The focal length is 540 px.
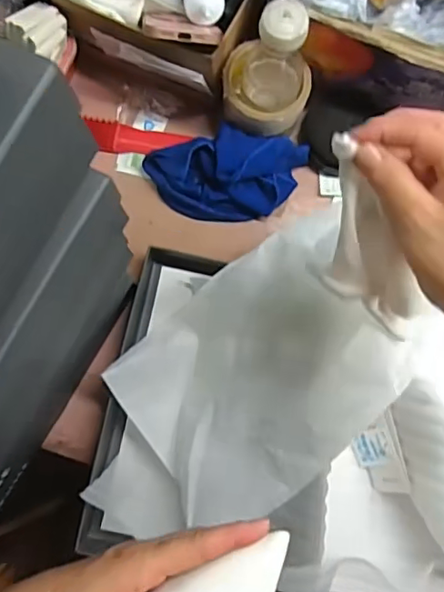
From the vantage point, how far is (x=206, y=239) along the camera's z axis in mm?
623

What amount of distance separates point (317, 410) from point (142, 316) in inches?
8.58

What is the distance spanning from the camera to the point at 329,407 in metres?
0.469

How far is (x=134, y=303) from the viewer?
58.4 centimetres

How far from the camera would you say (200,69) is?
1.693 ft

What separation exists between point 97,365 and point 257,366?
17.9 cm

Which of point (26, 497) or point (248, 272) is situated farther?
point (26, 497)

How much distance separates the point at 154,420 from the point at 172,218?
22.3 centimetres

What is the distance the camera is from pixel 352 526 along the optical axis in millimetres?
568

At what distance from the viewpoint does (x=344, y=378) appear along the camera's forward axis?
46.4 centimetres

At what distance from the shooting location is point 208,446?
1.710 feet

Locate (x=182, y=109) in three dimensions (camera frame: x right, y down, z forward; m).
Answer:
(-0.046, -0.217, 0.615)

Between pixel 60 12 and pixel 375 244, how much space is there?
412 mm

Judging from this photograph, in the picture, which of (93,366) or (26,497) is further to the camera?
(26,497)

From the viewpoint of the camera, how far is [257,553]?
0.333 m

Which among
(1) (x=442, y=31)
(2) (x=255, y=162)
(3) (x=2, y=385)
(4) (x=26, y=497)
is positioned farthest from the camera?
(4) (x=26, y=497)

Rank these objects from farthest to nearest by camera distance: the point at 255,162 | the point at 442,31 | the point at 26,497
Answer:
the point at 26,497, the point at 255,162, the point at 442,31

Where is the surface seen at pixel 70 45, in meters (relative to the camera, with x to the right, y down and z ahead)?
(-0.165, -0.274, 0.572)

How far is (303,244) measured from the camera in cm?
52.5

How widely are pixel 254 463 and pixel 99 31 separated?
0.450m

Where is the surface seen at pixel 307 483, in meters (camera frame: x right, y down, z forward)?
(0.073, 0.157, 0.476)

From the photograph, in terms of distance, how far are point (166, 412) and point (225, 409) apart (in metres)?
0.063

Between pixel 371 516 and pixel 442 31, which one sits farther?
pixel 371 516
